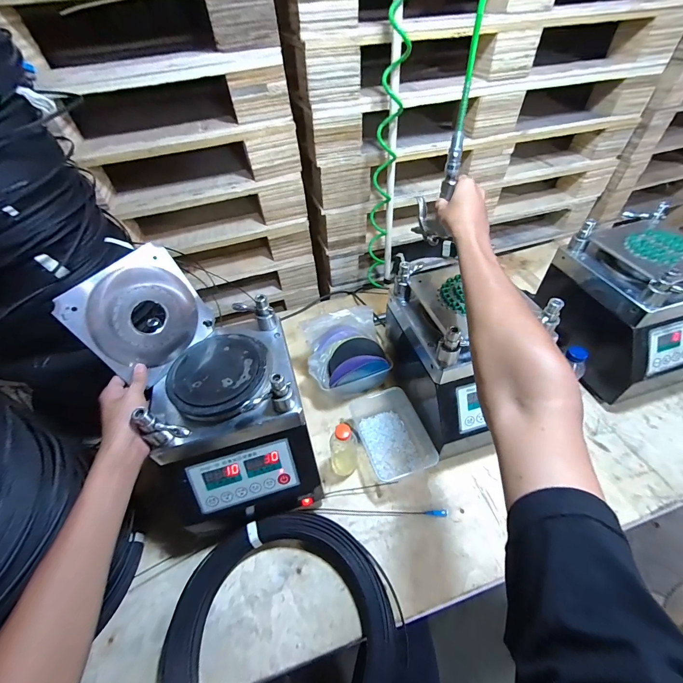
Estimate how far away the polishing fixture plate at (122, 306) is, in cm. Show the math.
Opposite edges: (80, 282), (164, 374)
Real size ≈ 19.3 cm
Size in pixels = √((164 − 80)² + (374 − 282)²) = 125 px
Focal length ≈ 320 px
Distance = focal length × real size / size in pixels = 320 × 19.3 / 125 = 49.4 cm
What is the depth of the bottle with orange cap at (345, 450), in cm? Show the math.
Opposite edges: (342, 422), (345, 478)
Real size ≈ 10.5 cm
Size in pixels = √((345 − 342)² + (478 − 422)²) = 56 px
Distance = focal length × real size / size in pixels = 320 × 10.5 / 56 = 60.0 cm
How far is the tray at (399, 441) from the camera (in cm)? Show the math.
Opposite edges: (374, 393), (409, 476)
Real size ≈ 18.2 cm
Size in pixels = √((409 − 374)² + (476 − 393)²) = 90 px
Distance = focal length × real size / size in pixels = 320 × 18.2 / 90 = 64.7 cm
